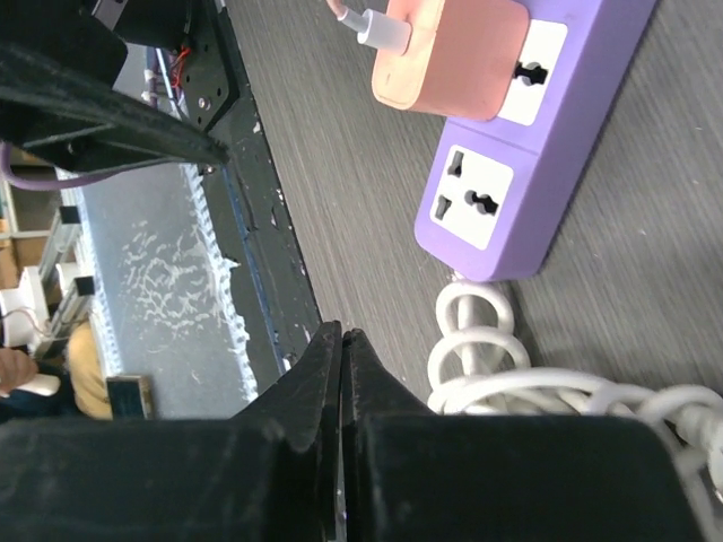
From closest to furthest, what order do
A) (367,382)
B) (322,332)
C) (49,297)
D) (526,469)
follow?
(526,469) < (367,382) < (322,332) < (49,297)

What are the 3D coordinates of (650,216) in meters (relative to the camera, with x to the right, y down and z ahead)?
(0.106, -0.020, 0.181)

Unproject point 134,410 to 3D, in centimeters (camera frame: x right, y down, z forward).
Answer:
(-28.6, 17.6, 60.5)

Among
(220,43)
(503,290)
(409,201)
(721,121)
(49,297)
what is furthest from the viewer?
(49,297)

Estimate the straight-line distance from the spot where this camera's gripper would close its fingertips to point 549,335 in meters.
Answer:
0.110

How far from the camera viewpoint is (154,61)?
0.472m

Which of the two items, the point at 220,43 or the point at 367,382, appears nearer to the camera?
the point at 367,382

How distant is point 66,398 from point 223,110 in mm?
910

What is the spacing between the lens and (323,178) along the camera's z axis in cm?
31.4

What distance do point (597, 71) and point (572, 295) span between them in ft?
0.285

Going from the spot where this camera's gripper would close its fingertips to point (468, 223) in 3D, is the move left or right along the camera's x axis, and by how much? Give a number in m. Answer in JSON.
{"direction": "right", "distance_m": 0.049}

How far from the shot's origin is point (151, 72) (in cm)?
47.6

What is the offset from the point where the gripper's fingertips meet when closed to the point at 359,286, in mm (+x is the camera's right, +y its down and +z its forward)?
(5, -11, 152)

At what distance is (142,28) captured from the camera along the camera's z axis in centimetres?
37.6

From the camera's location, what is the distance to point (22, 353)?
0.903 metres

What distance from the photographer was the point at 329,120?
0.997 ft

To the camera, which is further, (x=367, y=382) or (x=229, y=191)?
(x=229, y=191)

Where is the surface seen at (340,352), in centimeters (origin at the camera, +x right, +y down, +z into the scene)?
(-0.5, 2.0, 11.6)

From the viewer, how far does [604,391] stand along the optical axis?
181mm

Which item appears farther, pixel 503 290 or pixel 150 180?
pixel 150 180

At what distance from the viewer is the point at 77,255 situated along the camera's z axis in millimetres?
800

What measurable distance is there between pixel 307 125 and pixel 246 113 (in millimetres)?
76

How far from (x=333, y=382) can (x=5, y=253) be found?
373.8 cm

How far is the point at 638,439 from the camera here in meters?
0.034

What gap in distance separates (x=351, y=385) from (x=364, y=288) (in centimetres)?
20.5

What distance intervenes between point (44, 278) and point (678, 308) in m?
1.000

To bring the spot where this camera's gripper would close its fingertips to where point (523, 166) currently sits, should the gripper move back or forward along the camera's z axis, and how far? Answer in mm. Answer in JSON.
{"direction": "forward", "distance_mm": 31}
